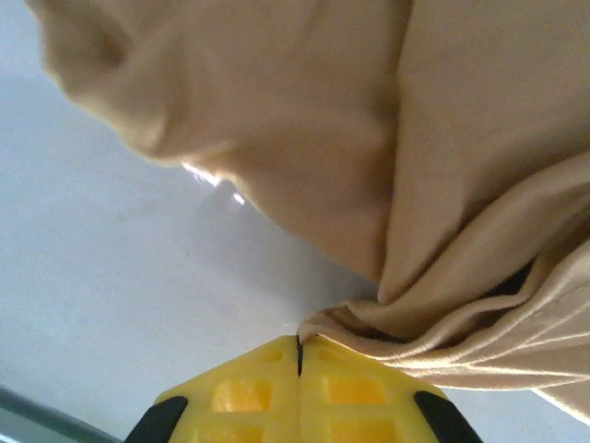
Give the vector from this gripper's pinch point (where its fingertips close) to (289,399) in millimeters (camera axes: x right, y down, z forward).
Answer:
(-3, -3, -29)

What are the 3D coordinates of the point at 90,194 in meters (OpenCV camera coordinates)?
(-0.055, -0.007, 0.097)

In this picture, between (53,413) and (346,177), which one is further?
(53,413)

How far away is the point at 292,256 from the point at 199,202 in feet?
0.094

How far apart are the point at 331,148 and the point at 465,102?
0.094 feet

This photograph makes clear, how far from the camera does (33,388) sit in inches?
5.51

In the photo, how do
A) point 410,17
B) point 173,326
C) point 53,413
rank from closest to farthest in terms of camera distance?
point 410,17 < point 173,326 < point 53,413

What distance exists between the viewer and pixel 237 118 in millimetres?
78

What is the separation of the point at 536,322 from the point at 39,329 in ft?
0.501

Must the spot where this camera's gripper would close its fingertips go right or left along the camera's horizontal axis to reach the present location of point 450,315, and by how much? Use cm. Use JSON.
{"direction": "right", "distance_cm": 3.6}

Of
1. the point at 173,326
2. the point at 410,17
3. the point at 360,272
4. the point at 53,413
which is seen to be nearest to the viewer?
the point at 410,17

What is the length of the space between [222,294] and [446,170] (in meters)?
0.071

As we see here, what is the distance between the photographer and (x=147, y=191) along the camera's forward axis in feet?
0.313

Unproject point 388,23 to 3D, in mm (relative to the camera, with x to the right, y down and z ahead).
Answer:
(18, -39, 71)

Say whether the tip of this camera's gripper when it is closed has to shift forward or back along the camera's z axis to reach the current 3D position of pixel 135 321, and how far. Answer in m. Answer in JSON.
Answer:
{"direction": "forward", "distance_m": 0.024}

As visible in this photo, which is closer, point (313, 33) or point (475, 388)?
point (313, 33)

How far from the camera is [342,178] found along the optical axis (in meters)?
0.085

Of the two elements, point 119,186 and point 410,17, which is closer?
point 410,17

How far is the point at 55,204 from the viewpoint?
10.0cm

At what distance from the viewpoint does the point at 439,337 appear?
0.089 meters

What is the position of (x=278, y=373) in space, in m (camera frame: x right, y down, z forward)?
(-0.003, 0.030, 0.072)

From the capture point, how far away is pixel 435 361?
9.2 cm

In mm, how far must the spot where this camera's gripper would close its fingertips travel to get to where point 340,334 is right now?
12

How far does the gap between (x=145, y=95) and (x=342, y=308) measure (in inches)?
2.85

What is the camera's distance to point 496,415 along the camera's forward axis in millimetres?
119

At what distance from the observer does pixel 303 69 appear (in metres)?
0.076
